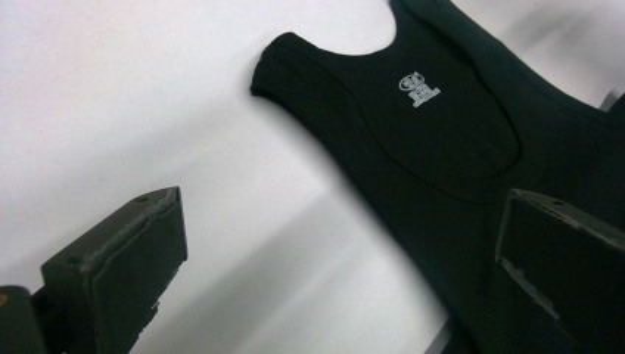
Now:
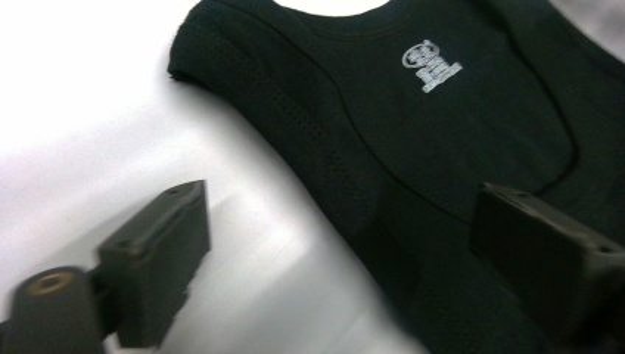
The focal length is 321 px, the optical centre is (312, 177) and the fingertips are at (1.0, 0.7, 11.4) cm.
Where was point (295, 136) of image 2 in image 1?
[332, 129]
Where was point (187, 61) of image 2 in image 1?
[265, 83]
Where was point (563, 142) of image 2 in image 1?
[512, 143]
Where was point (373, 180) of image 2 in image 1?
[380, 160]
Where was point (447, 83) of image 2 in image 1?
[430, 101]
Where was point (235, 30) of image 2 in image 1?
[294, 64]
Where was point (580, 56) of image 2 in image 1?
[526, 85]
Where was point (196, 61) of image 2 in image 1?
[271, 83]
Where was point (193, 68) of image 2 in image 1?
[269, 87]
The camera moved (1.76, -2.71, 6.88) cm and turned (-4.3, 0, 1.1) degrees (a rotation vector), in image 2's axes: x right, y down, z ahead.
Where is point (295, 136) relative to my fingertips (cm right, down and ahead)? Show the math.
Match in image 1: (332, 129)
Lens distortion: small
Corrected for the turn = (332, 129) rotated by (4.3, 0, -1.1) degrees = (331, 104)
Disparity in x = 331 - 295 = 36 px
Pixels from centre = 331 - 312 = 19 px
Depth = (focal length × move right - pixels from centre × move ahead) / disparity = (321 × 1.76 - 19 × 6.88) / 36 = (564.96 - 130.72) / 36 = 434.24 / 36 = 12.1 cm
Right of the camera = (x - centre x) × depth / focal length = (295 - 312) × 12.1 / 321 = -0.6 cm
Down from the camera = (y - centre y) × depth / focal length = (136 - 177) × 12.1 / 321 = -1.5 cm
From the fingertips = (right, down, depth) - fingertips = (-0.6, -1.5, 12.1) - (1.0, 0.7, 11.4) = (-1.6, -2.2, 0.7) cm
Would the fingertips close on that exact spot? no
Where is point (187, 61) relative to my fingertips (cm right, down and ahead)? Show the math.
Match in image 1: (265, 83)
Lens distortion: small
Corrected for the turn = (265, 83) rotated by (4.3, 0, -1.1) degrees = (262, 57)
Disparity in x = 262 - 187 = 75 px
Pixels from centre = 262 - 312 = -50 px
Depth = (focal length × move right - pixels from centre × move ahead) / disparity = (321 × 1.76 - (-50) × 6.88) / 75 = (564.96 - (-344)) / 75 = 908.96 / 75 = 12.1 cm
Right of the camera = (x - centre x) × depth / focal length = (187 - 312) × 12.1 / 321 = -4.7 cm
Down from the camera = (y - centre y) × depth / focal length = (61 - 177) × 12.1 / 321 = -4.4 cm
From the fingertips = (right, down, depth) - fingertips = (-4.7, -4.4, 12.1) - (1.0, 0.7, 11.4) = (-5.7, -5.1, 0.7) cm
Would the fingertips close on that exact spot? no
